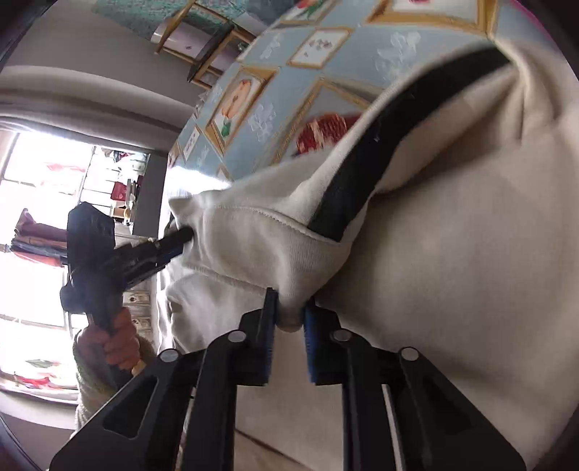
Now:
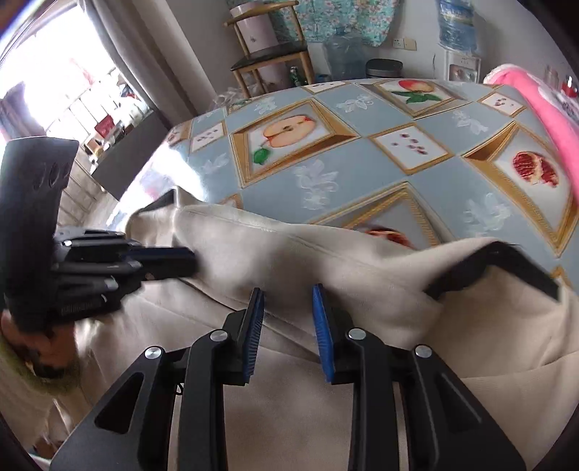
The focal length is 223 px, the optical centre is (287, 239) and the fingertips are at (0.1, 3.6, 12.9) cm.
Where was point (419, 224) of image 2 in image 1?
[341, 95]
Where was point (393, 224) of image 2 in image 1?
[321, 108]
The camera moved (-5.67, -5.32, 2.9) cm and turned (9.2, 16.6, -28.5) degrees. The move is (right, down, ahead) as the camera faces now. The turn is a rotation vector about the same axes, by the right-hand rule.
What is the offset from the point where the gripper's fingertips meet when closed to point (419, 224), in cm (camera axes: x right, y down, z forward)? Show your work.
In image 1: (341, 95)
Lens distortion: large, but it mostly cancels out here
Without the rotation = (341, 95) rotated by (-9.2, -16.6, 28.5) degrees = (322, 169)
Shift in x = 322 − 419 = -97 px
Pixels from centre = 322 − 287 = 35 px
Depth = (focal length × move right − pixels from centre × move ahead) / shift = (223 × (-5.67) − 35 × 2.9) / (-97) = (-1264.41 − 101.5) / (-97) = -1365.91 / (-97) = 14.1 cm
Right of the camera ≈ 9.6 cm
Down from the camera ≈ -1.1 cm
Offset = (right, down, depth) − fingertips = (9.6, -1.1, 14.1) − (0.1, 3.6, 12.9) = (9.5, -4.7, 1.2) cm
If I closed now, would that point be between the fingertips? no
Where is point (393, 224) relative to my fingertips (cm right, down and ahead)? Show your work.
In image 1: (321, 108)
Lens distortion: large, but it mostly cancels out here
Without the rotation = (321, 108) rotated by (-9.2, -16.6, 28.5) degrees = (303, 168)
Shift in x = 303 − 393 = -90 px
Pixels from centre = 303 − 287 = 16 px
Depth = (focal length × move right − pixels from centre × move ahead) / shift = (223 × (-5.67) − 16 × 2.9) / (-90) = (-1264.41 − 46.4) / (-90) = -1310.81 / (-90) = 14.6 cm
Right of the camera ≈ 7.6 cm
Down from the camera ≈ -1.1 cm
Offset = (right, down, depth) − fingertips = (7.6, -1.1, 14.6) − (0.1, 3.6, 12.9) = (7.5, -4.7, 1.7) cm
If I closed now, would that point be between the fingertips? no
